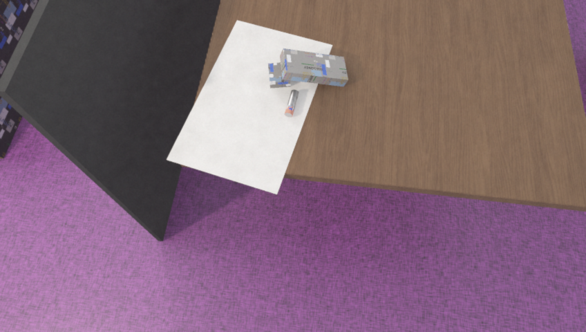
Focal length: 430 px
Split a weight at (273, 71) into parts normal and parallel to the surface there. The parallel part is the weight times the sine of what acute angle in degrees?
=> around 0 degrees
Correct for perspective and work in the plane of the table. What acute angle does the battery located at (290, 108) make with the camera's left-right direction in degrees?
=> around 76 degrees
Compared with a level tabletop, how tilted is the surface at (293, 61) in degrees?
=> around 19 degrees
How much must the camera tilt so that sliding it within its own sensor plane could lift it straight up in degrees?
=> around 65 degrees
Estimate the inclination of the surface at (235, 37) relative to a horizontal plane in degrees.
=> around 0 degrees
